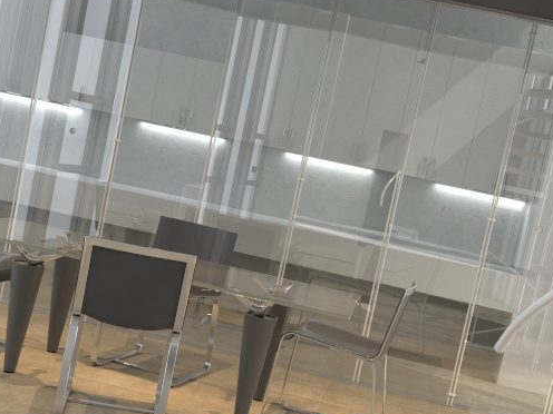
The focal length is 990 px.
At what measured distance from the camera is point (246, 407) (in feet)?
17.3

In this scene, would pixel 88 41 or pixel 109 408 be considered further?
pixel 88 41

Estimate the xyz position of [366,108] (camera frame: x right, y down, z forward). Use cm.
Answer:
(62, -67, 679)

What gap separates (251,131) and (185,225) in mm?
906

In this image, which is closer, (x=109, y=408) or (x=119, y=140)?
(x=109, y=408)

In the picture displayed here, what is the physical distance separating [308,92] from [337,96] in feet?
0.66

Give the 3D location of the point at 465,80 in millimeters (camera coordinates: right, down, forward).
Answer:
(1277, -853, 6685)

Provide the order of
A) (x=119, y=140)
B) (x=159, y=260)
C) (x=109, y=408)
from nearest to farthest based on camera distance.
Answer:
(x=159, y=260) < (x=109, y=408) < (x=119, y=140)

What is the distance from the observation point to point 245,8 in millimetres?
6913

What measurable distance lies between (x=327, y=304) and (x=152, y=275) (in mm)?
1036

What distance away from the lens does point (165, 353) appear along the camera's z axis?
5445 millimetres

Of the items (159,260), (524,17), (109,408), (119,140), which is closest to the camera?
(159,260)

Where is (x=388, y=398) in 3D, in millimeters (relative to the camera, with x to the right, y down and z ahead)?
(757, 1301, 6612)

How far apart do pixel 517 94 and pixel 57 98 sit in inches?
126

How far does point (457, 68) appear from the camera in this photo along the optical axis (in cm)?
670

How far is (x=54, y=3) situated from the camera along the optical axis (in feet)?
23.3

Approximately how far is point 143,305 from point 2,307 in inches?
102

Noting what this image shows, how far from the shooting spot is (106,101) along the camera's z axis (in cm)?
704

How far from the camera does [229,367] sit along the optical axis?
6.60 metres

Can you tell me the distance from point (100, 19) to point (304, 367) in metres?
2.83

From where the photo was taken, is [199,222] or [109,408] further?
[199,222]

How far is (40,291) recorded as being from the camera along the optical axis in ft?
23.6

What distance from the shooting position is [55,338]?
606cm
